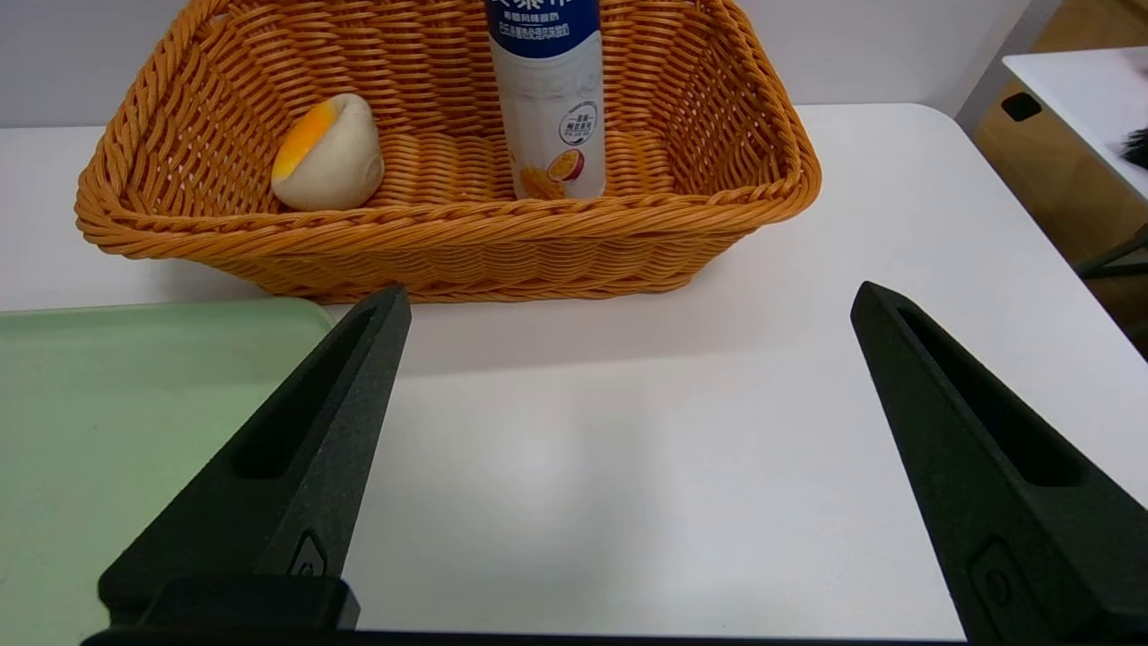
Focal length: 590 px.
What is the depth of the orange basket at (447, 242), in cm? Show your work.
Real size ≈ 30.0 cm
Edge pixels: (95, 151), (814, 151)
Size in the image = 814 - 95 = 719 px
Distance from the camera = focal length · real size / size in the image = 590 · 30.0 / 719 = 24.6 cm
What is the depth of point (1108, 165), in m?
0.81
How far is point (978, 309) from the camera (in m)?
0.33
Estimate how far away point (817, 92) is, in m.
0.43
